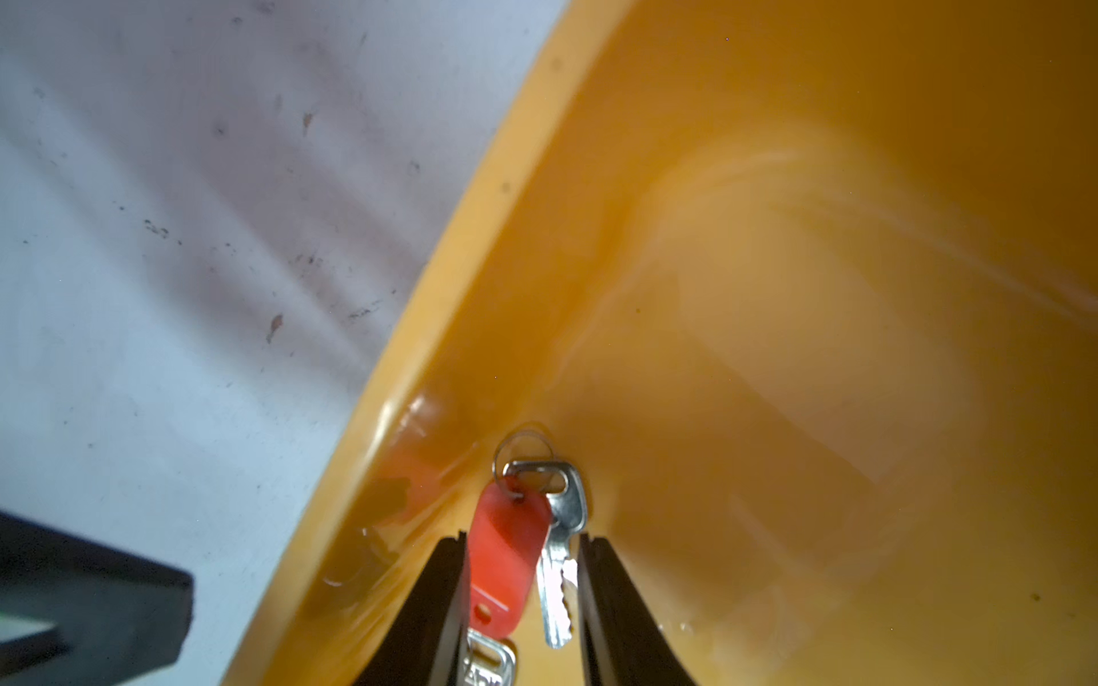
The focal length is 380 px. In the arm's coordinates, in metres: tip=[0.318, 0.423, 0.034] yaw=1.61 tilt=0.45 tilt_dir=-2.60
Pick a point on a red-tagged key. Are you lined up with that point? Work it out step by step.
Red-tagged key: pixel (509, 530)
Spot straight below the gripper: (541, 538)
Offset right in the image ≈ -0.009 m
Offset up in the image ≈ 0.002 m
Image right, in the arm's axes = (cos(yaw), sin(yaw)) = (cos(1.61), sin(1.61)) = (-0.039, 0.999)
Image up, in the arm's axes = (-sin(yaw), cos(yaw)) = (-0.999, -0.039)
Move = offset right × image right + offset up × image up = -0.009 × (-0.039, 0.999) + 0.002 × (-0.999, -0.039) = (-0.002, -0.009) m
Target = tip + move = (0.318, 0.423) + (-0.002, -0.009) = (0.316, 0.414) m
Length of the move = √((-0.002)² + (-0.009)²) = 0.009 m
Lined up (within 0.02 m)? 0.009 < 0.02, so yes
